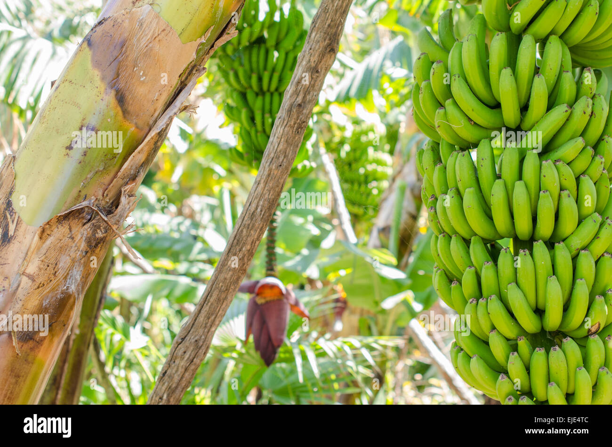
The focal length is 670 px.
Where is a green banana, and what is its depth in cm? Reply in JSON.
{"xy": [477, 70], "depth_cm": 131.3}
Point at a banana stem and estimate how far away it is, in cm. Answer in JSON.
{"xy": [271, 246], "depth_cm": 220.5}
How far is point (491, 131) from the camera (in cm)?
133.7
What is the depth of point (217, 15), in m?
1.223
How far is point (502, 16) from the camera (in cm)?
135.0
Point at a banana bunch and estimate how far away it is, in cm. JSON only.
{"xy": [361, 169], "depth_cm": 370.5}
